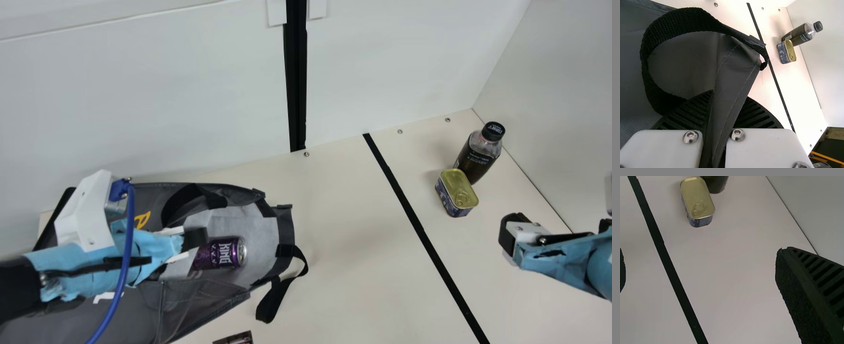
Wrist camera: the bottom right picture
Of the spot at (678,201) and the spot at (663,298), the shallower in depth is the spot at (663,298).
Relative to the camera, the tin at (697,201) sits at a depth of 451 mm.
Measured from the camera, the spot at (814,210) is 475 mm away.
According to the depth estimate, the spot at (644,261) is 438 mm from the camera.
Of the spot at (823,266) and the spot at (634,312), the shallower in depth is the spot at (823,266).
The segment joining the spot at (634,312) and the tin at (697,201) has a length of 247 mm.
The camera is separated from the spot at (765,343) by 431 mm.
